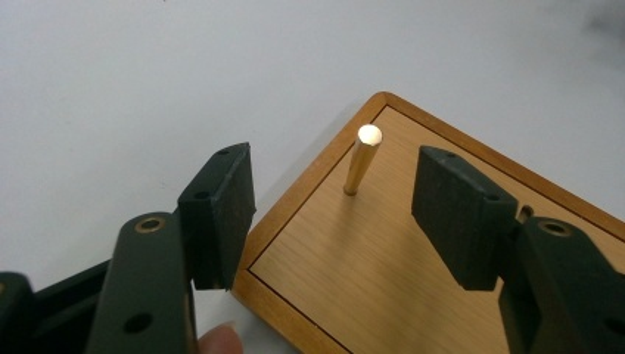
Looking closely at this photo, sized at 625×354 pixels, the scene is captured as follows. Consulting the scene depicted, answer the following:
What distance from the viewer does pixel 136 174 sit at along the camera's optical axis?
0.494 feet

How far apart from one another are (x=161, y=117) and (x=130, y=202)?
0.165 feet

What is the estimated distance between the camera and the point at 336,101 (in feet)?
0.612

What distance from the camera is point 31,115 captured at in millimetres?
161

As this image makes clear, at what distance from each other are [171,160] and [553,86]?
0.243m

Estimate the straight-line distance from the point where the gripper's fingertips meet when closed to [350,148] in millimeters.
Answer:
56

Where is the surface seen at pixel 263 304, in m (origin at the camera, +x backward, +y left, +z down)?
(-0.120, 0.019, 0.048)

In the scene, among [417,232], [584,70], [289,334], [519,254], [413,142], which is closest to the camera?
[519,254]

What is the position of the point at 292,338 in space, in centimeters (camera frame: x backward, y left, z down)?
(-11.5, 0.7, 5.8)

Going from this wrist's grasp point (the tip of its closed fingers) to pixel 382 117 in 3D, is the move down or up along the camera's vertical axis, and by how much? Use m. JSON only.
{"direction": "up", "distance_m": 0.028}

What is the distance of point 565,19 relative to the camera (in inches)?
10.07

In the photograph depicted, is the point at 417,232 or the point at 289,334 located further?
the point at 417,232

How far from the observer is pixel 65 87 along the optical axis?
173 mm

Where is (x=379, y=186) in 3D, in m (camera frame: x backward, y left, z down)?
(-0.152, -0.032, 0.004)

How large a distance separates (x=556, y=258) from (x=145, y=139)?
169 millimetres

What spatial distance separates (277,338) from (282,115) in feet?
0.363

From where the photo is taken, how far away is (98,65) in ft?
0.601

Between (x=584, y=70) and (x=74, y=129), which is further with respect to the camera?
(x=584, y=70)

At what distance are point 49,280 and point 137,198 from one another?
4.4 centimetres

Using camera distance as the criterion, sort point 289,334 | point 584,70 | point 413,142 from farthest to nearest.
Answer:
point 584,70, point 413,142, point 289,334

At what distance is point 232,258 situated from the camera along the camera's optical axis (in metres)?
0.087

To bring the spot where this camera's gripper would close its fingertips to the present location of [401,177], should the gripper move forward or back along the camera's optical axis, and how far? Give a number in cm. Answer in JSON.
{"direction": "forward", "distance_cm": 4.9}

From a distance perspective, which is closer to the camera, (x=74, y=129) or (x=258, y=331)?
(x=258, y=331)

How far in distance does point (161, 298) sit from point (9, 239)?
0.125 meters

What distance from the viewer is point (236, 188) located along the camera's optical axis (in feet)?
0.303

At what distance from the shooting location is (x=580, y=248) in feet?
0.207

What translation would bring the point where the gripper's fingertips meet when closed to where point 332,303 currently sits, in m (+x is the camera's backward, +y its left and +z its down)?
(-0.016, -0.003, 0.054)
